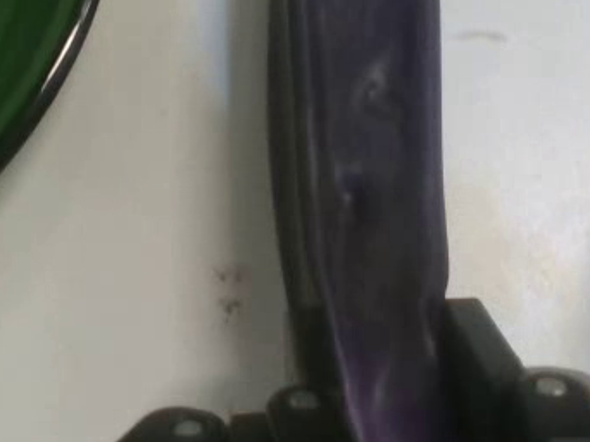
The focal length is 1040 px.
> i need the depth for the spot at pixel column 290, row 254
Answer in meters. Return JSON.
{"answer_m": 0.192}
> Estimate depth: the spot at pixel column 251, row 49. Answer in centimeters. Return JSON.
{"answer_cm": 26.0}
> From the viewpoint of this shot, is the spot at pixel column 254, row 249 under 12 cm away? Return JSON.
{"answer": false}
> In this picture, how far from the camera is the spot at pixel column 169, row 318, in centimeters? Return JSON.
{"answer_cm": 24.0}
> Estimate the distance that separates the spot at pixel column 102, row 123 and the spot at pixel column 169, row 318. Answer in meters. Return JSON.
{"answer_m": 0.051}
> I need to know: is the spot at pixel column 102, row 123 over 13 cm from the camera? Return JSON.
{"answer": true}
